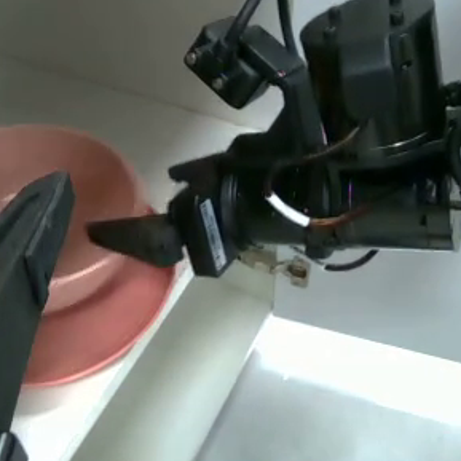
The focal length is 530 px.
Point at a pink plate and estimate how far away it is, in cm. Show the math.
Pixel: (88, 332)
Endpoints: (82, 304), (119, 356)
Span in the image = √((119 − 82)² + (356 − 304)²) = 64 px
Real span ≈ 4.5 cm
Distance = focal length × real span ÷ span in the image = 530 × 4.5 ÷ 64 = 37.3 cm
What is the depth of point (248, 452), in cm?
70.8
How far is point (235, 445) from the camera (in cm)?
71.3
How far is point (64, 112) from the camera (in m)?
0.544
